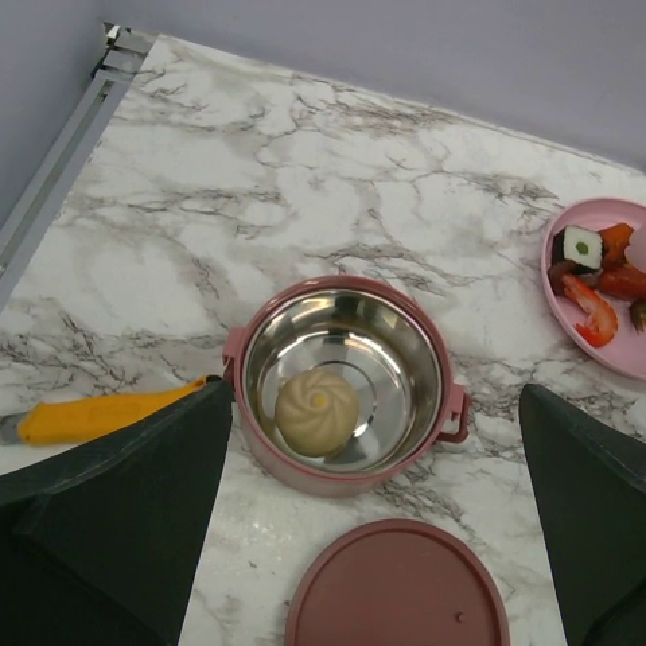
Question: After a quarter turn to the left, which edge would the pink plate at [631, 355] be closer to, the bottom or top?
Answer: top

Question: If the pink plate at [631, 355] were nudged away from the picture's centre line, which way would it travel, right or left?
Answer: right

